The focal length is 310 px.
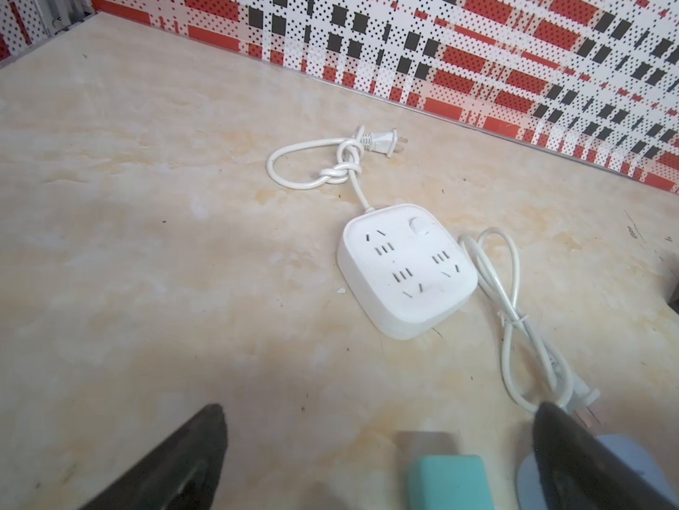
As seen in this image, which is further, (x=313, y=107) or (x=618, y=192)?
(x=618, y=192)

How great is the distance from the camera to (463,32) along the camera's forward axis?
0.43 m

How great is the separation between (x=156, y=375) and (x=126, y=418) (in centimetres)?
2.2

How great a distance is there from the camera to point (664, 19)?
1.249 ft

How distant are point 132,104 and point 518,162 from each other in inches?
19.04

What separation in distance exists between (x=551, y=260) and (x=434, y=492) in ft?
0.89

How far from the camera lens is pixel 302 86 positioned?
42.4 centimetres

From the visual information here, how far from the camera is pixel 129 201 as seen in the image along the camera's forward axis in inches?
10.34

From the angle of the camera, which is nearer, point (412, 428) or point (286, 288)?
point (412, 428)

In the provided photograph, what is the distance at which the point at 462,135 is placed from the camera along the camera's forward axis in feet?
1.48

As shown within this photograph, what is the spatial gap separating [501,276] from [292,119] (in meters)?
0.28

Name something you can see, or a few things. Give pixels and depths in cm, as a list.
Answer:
- teal plug [445,480]: 16.6 cm

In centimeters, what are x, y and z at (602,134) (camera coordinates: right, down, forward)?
(49.0, -20.9, 51.9)

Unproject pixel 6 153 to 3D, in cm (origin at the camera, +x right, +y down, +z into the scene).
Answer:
(-24.5, -7.1, 26.6)

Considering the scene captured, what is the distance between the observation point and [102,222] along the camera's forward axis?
0.811ft

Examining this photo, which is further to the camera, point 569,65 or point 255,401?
point 569,65

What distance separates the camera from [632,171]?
1.796 ft

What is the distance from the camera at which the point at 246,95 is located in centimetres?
38.2
